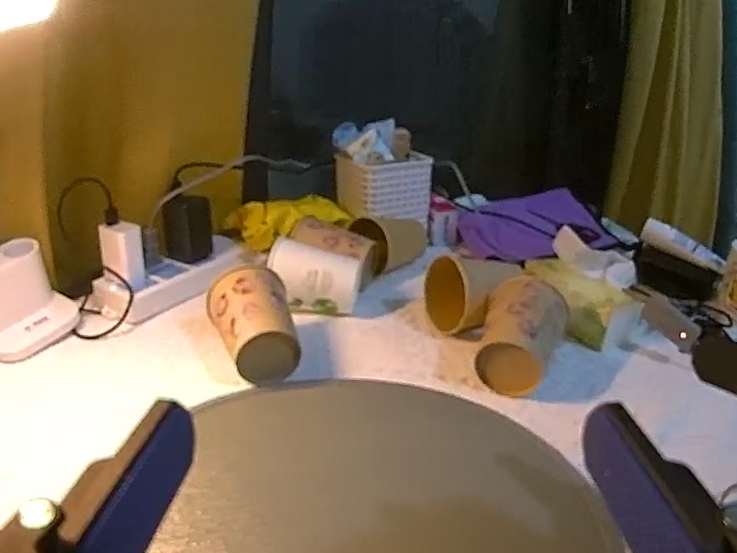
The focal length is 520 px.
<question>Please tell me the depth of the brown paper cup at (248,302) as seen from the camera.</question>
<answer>40 centimeters.</answer>
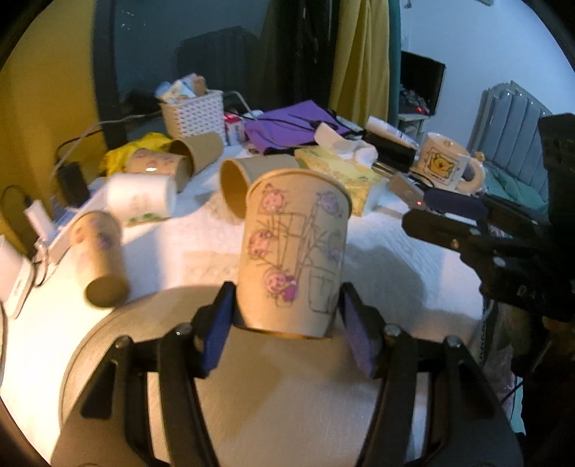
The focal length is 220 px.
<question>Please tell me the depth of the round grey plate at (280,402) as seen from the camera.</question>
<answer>12 centimeters.</answer>
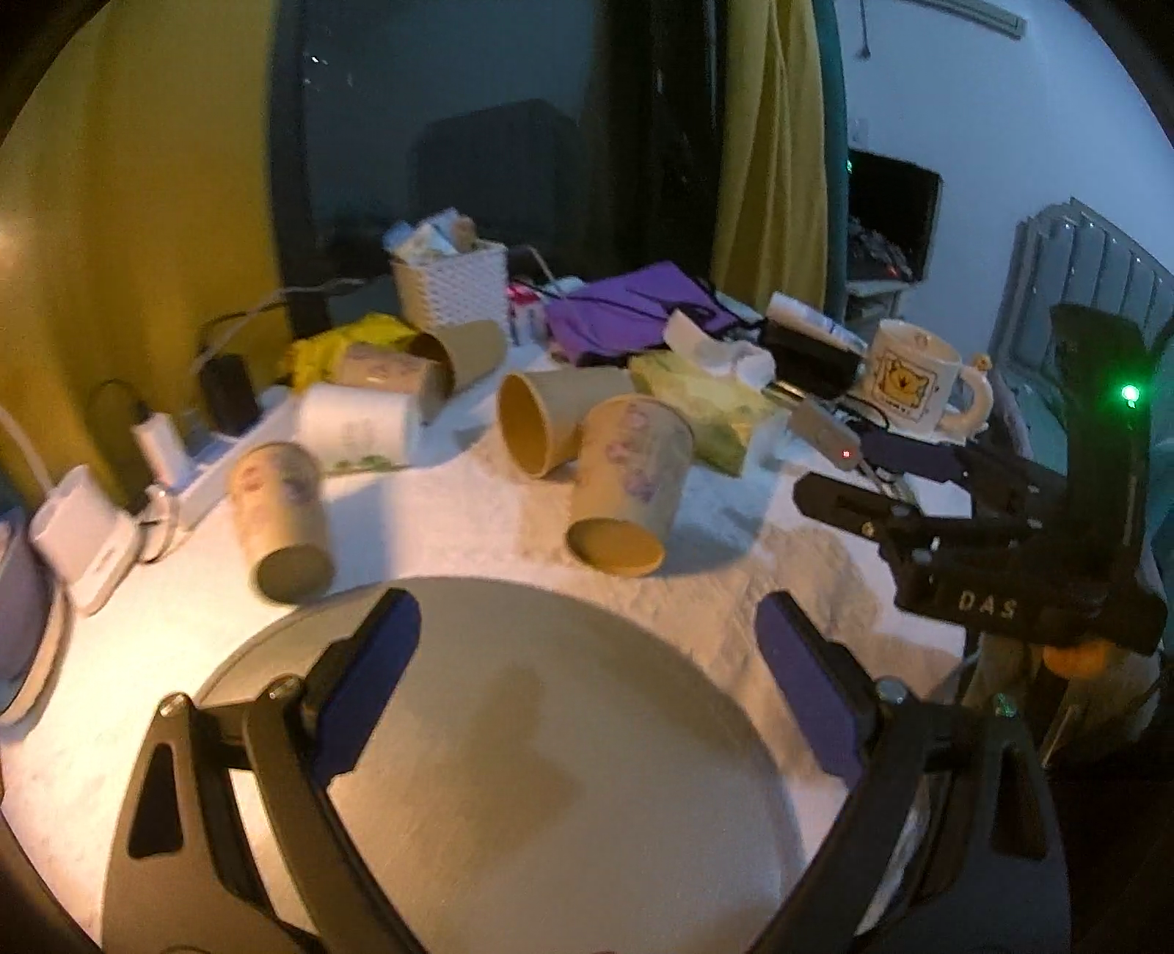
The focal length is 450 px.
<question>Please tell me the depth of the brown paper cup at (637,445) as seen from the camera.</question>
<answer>24 centimeters.</answer>
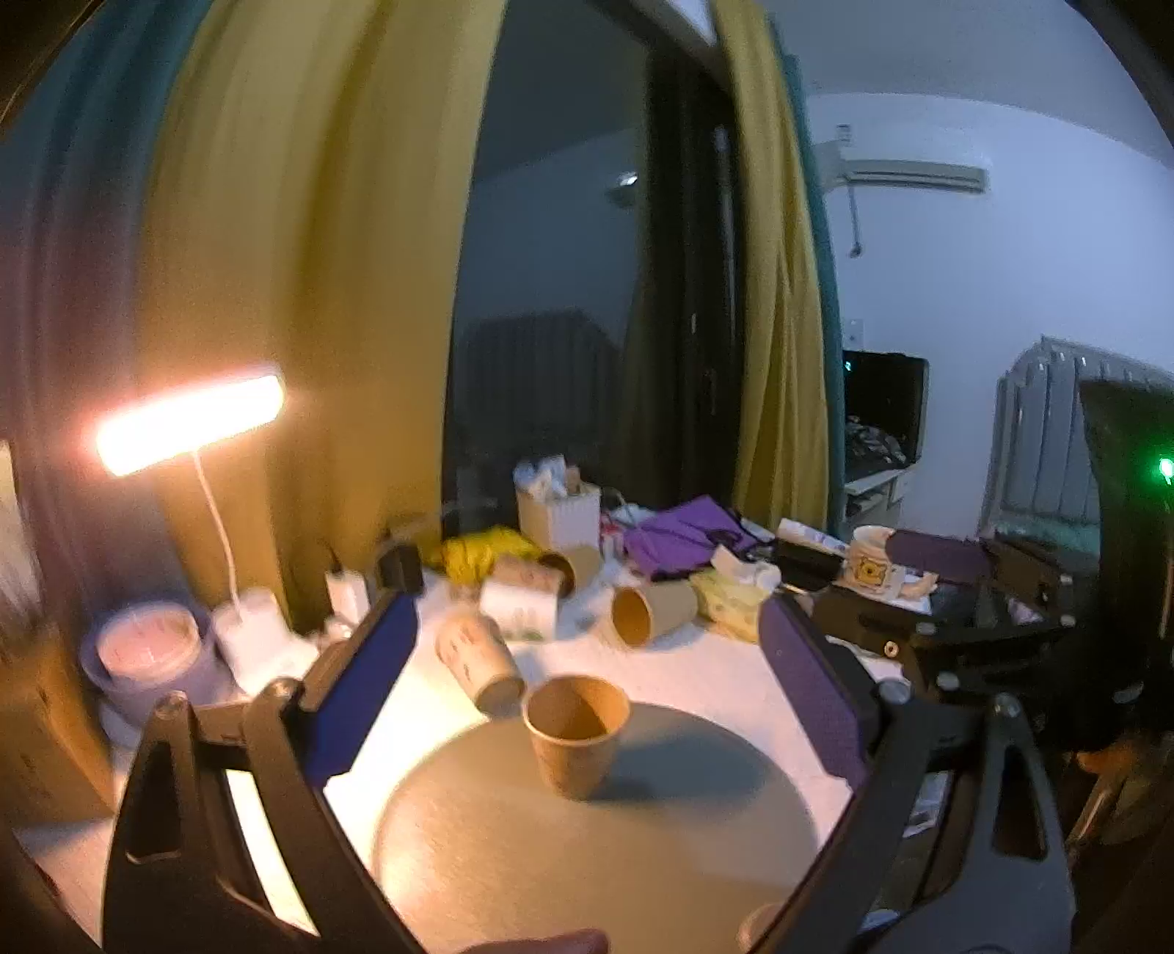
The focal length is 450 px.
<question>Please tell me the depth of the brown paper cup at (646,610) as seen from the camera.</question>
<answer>49 centimeters.</answer>
